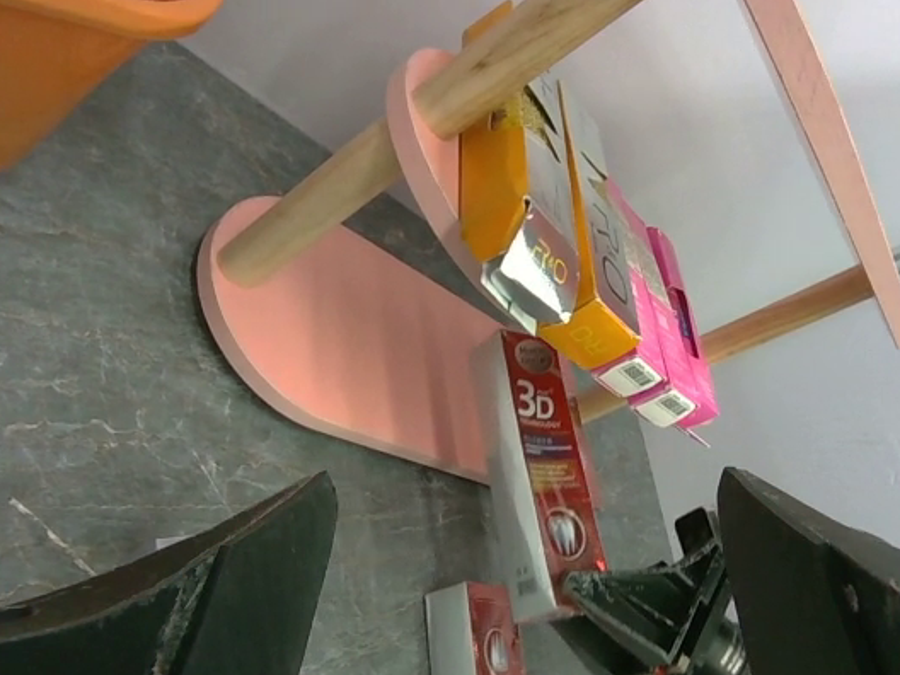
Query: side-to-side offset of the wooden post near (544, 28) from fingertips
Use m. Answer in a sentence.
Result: I need to move sideways to line up with the wooden post near (544, 28), and the move is 0.007 m right.
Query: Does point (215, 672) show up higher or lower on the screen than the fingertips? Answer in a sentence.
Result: In the picture, point (215, 672) appears lower than the fingertips.
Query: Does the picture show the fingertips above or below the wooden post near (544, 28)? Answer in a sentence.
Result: In the picture, the fingertips are below the wooden post near (544, 28).
